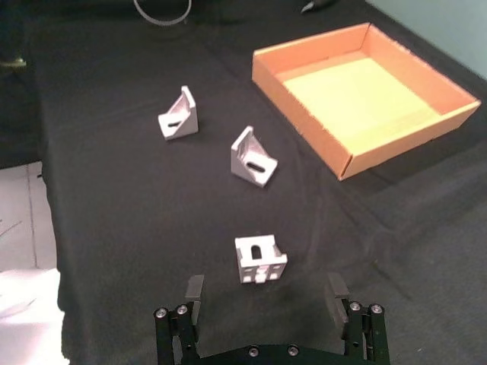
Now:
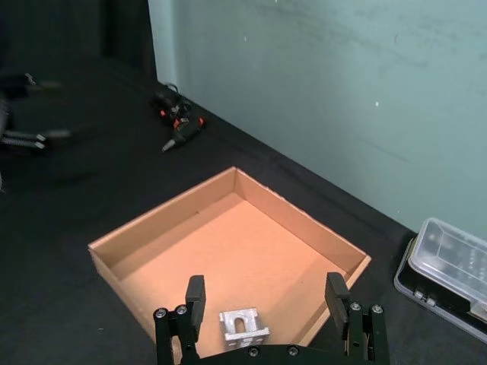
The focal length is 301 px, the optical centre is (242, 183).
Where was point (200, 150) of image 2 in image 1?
[333, 16]
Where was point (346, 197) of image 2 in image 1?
[468, 72]
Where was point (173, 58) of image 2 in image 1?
out of view
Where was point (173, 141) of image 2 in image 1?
[311, 3]
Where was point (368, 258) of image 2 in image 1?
[476, 103]
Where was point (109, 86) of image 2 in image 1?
out of view
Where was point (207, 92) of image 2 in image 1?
out of view
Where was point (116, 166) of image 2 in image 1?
[263, 17]
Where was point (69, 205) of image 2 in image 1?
[230, 38]
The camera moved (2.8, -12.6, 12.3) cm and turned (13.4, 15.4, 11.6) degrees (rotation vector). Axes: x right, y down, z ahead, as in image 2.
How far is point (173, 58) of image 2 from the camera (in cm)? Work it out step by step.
Same point in image 1: out of view, so can't triangulate
Depth ≈ 107.6 cm
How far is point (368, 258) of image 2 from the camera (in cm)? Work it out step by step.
Same point in image 1: (476, 103)
Lens distortion: small
Corrected for the turn = (476, 103) rotated by (-13.4, -15.4, -11.6) degrees = (350, 151)
Parallax in y = 151 - 258 = -107 px
Pixels from centre = 151 - 183 = -32 px
Depth = (focal length · move down - pixels from centre · move ahead) / parallax = (301 · (-12.6) - (-32) · 12.3) / (-107) = (-3792.6 - (-393.6)) / (-107) = -3399 / (-107) = 31.8 cm
